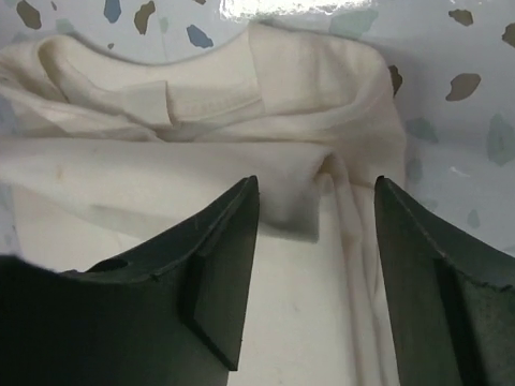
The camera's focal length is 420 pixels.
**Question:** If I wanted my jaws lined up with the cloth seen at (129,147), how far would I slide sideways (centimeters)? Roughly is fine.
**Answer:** Left by 8 cm

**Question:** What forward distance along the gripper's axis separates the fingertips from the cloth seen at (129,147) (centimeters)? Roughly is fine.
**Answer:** 3 cm

